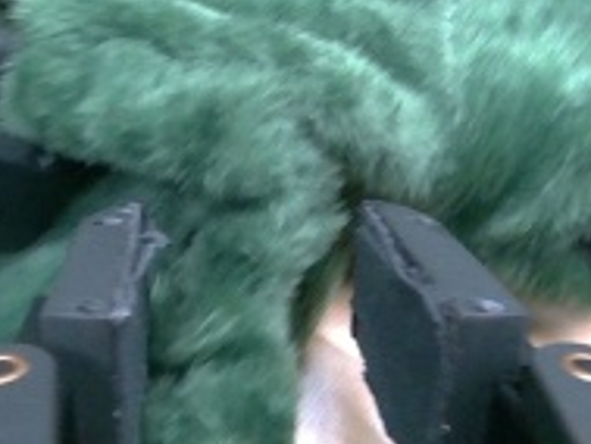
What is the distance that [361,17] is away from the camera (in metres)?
0.122

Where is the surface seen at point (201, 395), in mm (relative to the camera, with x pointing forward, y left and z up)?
(91, 13, -24)

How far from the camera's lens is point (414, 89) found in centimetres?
11.8

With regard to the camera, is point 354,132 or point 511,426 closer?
point 511,426

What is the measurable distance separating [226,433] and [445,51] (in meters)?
0.073

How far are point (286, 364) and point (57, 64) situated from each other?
0.208ft

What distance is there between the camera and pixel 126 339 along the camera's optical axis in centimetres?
7.0

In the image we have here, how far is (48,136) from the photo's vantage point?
0.367ft

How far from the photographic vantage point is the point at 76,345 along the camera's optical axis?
68 mm

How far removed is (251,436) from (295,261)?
0.025m

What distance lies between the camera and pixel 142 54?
0.369ft

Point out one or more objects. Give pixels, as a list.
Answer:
- garment [351,51]

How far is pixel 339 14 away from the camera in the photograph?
12.3 centimetres

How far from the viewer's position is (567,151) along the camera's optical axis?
0.391 ft

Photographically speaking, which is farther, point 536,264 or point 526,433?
point 536,264

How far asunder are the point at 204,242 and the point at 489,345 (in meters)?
0.042

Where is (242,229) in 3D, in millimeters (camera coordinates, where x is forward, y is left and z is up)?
(96, 8, -1)
